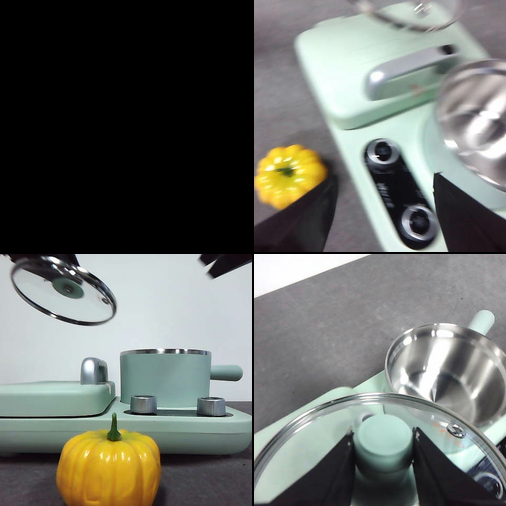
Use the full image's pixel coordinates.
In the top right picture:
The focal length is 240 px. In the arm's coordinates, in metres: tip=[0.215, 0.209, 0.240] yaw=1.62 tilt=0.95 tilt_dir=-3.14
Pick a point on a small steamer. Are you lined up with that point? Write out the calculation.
Small steamer: pixel (496, 126)
Spot straight below the gripper: (373, 232)
Error right in the image ≈ 0.145 m
Error up in the image ≈ 0.117 m
Image right, in the arm's axes = (cos(yaw), sin(yaw)) = (cos(1.62), sin(1.62)) = (-0.049, 0.999)
Image up, in the arm's axes = (-sin(yaw), cos(yaw)) = (-0.999, -0.049)
Move = error right × image right + error up × image up = 0.145 × (-0.049, 0.999) + 0.117 × (-0.999, -0.049) = (-0.124, 0.139) m
Goal = tip + move = (0.215, 0.209) + (-0.124, 0.139) = (0.091, 0.348) m
Distance to move = √((-0.124)² + 0.139²) = 0.186 m
Lined up (within 0.02 m)? 0.186 ≥ 0.02, so no
